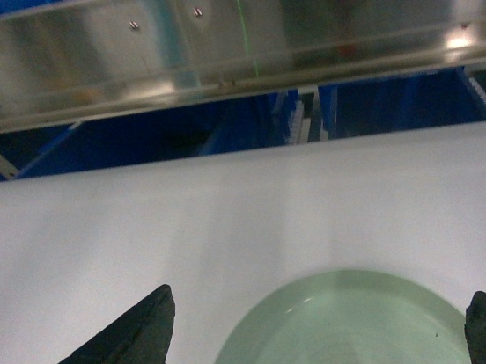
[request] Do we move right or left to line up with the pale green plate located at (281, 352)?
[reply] left
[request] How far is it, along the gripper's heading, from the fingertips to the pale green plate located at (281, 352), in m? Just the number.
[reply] 0.094
